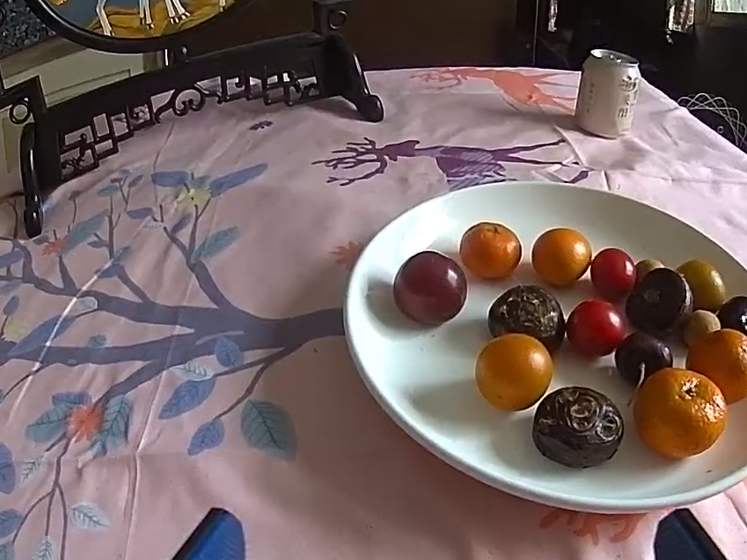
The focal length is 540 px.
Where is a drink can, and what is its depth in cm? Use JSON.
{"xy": [608, 94], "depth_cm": 50.5}
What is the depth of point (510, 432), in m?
0.256
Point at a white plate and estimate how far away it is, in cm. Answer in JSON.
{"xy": [413, 376], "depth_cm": 27.4}
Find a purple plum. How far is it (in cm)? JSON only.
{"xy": [430, 288], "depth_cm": 28.7}
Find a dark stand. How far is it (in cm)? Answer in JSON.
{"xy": [332, 18], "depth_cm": 50.7}
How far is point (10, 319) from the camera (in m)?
0.312
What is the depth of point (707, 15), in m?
1.025
